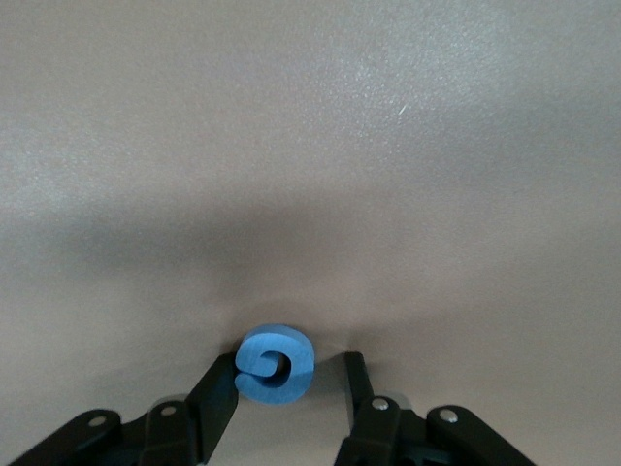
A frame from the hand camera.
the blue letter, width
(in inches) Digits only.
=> 1.2
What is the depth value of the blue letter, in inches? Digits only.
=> 5.7
